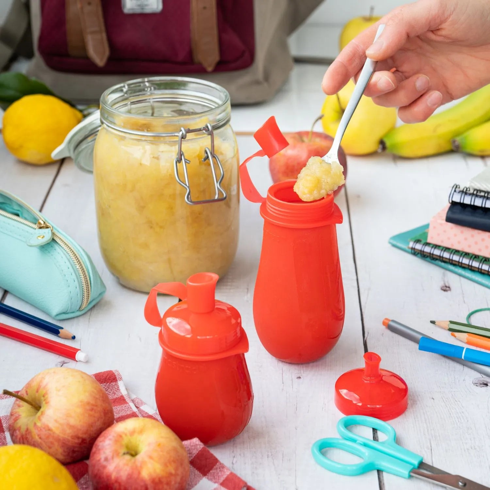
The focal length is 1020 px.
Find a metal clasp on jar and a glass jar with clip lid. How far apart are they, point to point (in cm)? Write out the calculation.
Metal clasp on jar: at (206, 157), depth ≈ 77.6 cm
Glass jar with clip lid: at (162, 180), depth ≈ 77.4 cm
Gap across the image ≈ 3.8 cm
Depth gap = 77.6 - 77.4 = 0.2 cm
Total distance = sqrt(gap across the image^2 + depth gap^2) = sqrt(3.8^2 + 0.2^2) = 3.8 cm
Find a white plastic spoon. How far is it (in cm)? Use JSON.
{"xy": [352, 103], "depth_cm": 76.8}
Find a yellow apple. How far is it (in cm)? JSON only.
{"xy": [61, 413], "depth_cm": 63.4}
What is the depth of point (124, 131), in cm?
77.6
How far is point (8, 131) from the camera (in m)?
1.049
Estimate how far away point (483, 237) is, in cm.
84.3
